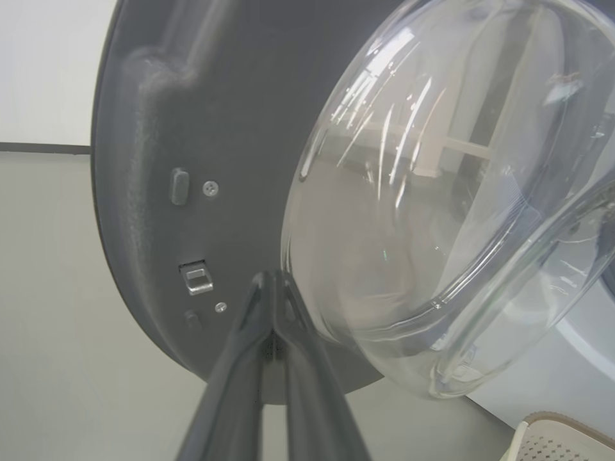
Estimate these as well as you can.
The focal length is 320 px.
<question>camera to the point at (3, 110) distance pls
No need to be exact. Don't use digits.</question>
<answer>Ninety-four centimetres.</answer>
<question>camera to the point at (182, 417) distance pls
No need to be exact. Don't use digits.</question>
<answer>Forty-six centimetres.</answer>
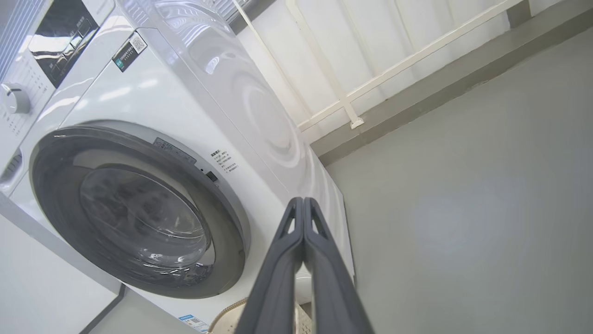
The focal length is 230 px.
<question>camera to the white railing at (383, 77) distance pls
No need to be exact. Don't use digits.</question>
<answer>One hundred four centimetres.</answer>
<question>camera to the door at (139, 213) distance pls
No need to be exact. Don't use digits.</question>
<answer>Fifty-eight centimetres.</answer>
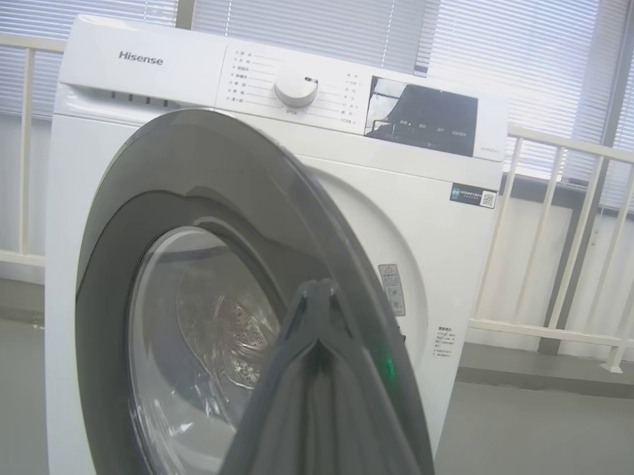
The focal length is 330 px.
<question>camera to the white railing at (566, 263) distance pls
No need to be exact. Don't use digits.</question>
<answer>One hundred twenty-seven centimetres.</answer>
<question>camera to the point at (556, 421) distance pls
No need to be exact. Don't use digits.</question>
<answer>One hundred seven centimetres.</answer>
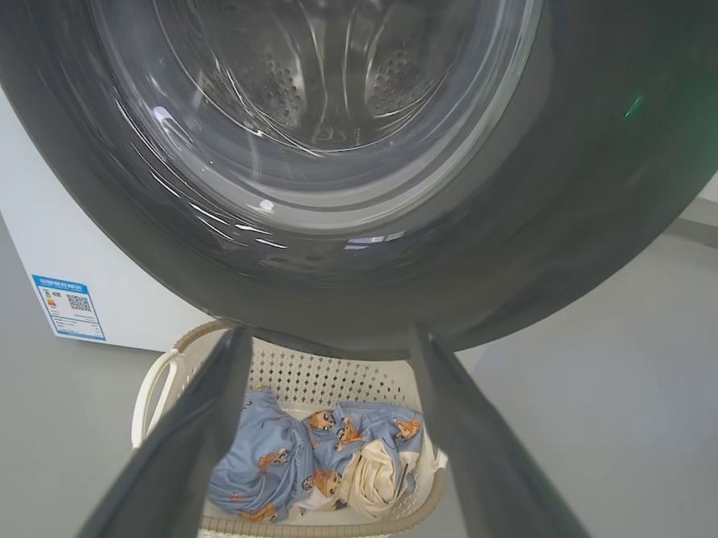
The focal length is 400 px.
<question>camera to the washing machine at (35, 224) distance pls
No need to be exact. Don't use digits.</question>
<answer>Forty centimetres.</answer>
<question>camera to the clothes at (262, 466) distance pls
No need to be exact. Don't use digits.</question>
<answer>Forty centimetres.</answer>
